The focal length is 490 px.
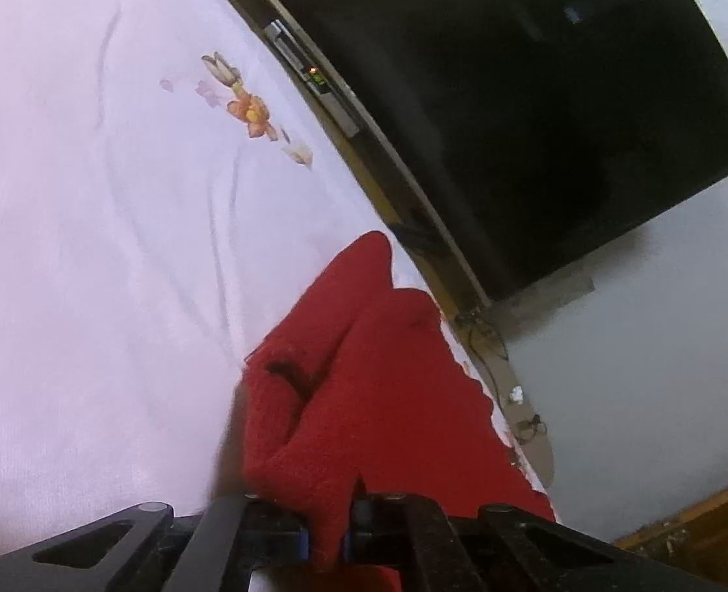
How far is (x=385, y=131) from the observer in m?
0.821

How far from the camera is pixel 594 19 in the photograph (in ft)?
2.248

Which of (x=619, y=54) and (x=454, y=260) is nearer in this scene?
(x=619, y=54)

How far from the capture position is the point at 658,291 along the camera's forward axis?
41.72 inches

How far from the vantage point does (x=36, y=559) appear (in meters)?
0.061

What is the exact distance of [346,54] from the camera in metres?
0.784

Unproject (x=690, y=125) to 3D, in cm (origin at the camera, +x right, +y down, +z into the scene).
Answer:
(58.3, -32.4, 70.8)

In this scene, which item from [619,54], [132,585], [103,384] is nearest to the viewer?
[132,585]

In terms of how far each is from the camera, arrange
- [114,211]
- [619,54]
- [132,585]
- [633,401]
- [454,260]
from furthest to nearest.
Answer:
[633,401] → [454,260] → [619,54] → [114,211] → [132,585]

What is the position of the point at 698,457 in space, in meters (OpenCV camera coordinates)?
(0.991, 0.426, 1.151)

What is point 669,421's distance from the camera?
3.756ft

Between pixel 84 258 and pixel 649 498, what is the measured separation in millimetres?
1557

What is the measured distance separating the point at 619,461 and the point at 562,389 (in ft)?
1.005

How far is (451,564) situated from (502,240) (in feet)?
2.696

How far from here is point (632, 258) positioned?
104.9cm

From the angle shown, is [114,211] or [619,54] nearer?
[114,211]

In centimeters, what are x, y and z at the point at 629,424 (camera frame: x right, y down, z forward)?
(72.4, 32.1, 117.0)

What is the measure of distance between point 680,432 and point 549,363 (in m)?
0.472

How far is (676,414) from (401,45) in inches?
44.56

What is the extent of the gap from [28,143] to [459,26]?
77.9cm

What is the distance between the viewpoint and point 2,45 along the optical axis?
13.0cm

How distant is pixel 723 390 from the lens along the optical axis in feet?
3.568

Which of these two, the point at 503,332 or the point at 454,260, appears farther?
the point at 503,332
